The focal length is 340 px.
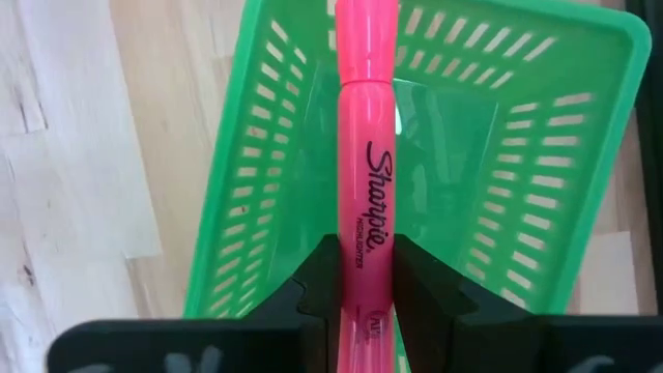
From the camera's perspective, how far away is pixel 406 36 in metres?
0.126

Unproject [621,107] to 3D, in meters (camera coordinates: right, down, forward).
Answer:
(0.085, -0.024, 0.097)

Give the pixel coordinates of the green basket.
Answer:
[259,155]

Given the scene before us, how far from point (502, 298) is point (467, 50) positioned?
9.7 centimetres

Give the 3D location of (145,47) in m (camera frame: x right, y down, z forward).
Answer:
(-0.089, -0.067, 0.158)

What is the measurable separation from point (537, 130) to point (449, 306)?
0.097 meters

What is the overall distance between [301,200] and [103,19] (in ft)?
0.421

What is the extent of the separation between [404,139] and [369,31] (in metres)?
0.073

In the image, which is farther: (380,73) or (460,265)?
(460,265)

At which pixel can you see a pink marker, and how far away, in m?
[365,177], 0.088 m

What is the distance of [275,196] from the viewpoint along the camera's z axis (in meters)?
0.146

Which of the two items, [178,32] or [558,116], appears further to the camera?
[178,32]

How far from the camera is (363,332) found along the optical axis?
0.294 ft

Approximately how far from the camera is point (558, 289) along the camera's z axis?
108 mm

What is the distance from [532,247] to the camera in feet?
0.401

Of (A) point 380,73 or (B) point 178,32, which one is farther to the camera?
(B) point 178,32

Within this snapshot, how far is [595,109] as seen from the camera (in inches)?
4.11

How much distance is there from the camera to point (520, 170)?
134mm

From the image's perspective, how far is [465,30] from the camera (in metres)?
0.117
